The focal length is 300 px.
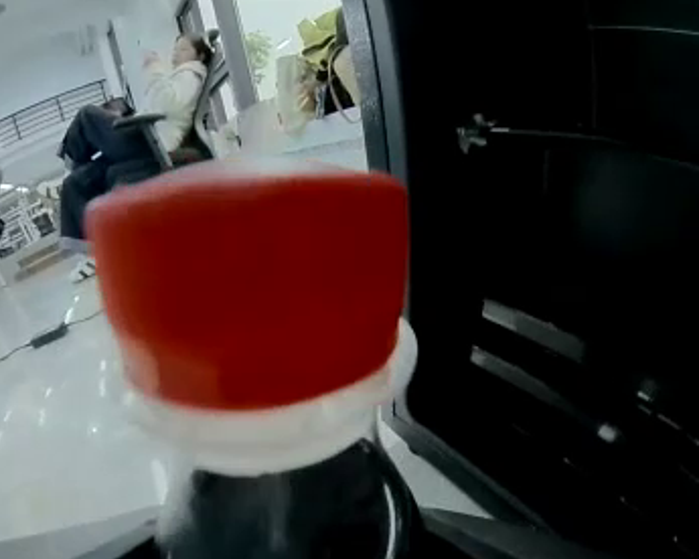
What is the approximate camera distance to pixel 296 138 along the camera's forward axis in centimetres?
123.9

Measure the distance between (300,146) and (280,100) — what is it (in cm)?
19.9

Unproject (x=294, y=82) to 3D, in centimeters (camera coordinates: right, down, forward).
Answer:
(-17.2, -72.4, 106.2)

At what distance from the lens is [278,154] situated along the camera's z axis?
1.420 meters

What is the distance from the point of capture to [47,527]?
0.167 meters

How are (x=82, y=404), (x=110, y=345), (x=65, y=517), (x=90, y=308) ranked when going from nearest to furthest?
(x=65, y=517)
(x=82, y=404)
(x=110, y=345)
(x=90, y=308)

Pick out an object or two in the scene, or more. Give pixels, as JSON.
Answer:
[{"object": "soda bottle", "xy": [250, 296]}, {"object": "dark fridge", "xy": [655, 244]}]

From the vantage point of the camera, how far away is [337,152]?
1.090 m

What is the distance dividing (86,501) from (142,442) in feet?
0.344

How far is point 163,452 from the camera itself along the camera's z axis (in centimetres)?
28.3

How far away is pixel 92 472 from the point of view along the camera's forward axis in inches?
9.75

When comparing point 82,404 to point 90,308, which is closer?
point 82,404

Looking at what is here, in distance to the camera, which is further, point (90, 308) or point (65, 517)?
point (90, 308)

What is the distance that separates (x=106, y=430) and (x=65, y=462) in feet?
0.252

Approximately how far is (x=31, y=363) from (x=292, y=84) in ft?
4.027

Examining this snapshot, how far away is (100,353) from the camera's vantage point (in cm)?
52.2

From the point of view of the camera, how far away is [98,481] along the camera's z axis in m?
0.238

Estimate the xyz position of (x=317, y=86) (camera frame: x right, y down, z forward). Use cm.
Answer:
(-9.0, -67.0, 102.0)
